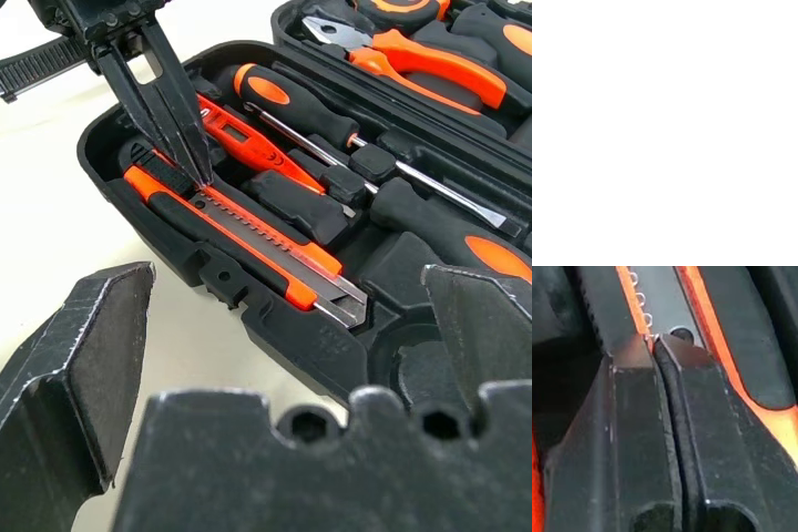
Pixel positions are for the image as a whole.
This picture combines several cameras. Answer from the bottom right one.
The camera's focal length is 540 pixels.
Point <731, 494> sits 0.064 metres from the camera.
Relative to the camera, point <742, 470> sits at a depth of 0.067 metres.
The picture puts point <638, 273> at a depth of 0.111 metres.
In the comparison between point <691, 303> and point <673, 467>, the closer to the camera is point <673, 467>.
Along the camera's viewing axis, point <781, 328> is 0.110 metres out.
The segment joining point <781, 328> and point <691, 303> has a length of 0.019 metres.
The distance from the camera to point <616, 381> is 0.080 metres.
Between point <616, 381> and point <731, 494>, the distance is 0.025 metres.
